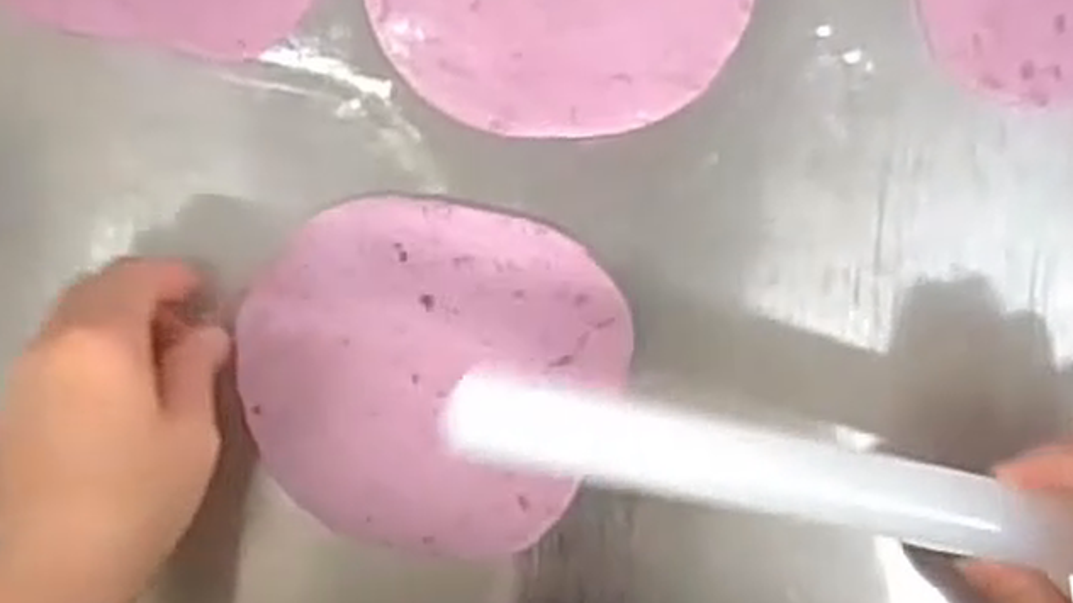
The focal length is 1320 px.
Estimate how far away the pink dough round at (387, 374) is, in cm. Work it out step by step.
Endpoints: (235, 368), (631, 368)
True size ≈ 14.9 cm
Size in pixels = 631 - 235 = 396 px
Distance from the camera = focal length · true size / size in pixels = 1320 · 14.9 / 396 = 49.7 cm
